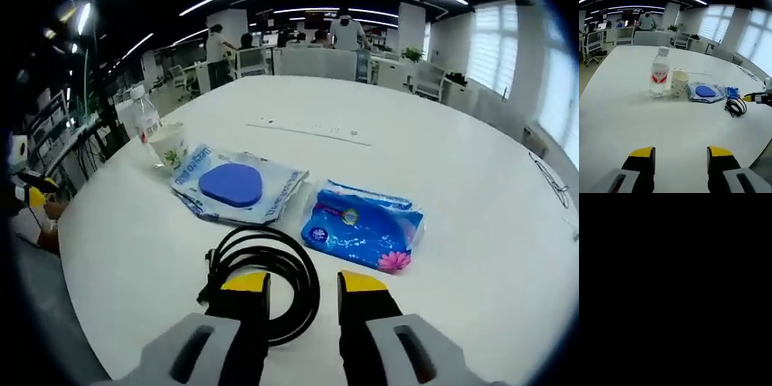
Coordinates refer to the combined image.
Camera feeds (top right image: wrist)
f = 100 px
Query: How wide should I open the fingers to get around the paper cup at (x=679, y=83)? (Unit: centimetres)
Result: 5.1 centimetres
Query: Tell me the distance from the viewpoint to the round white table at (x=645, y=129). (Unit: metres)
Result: 0.254 metres
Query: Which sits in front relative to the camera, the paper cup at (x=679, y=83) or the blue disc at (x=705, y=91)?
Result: The paper cup
